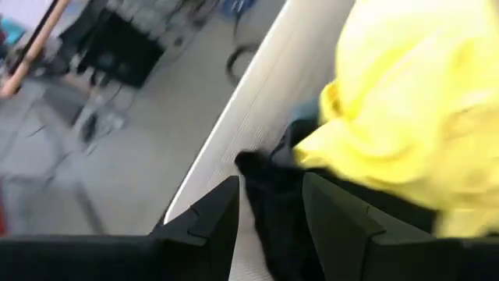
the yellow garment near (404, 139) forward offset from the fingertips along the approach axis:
5.7cm
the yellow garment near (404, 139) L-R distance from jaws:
8.8cm right
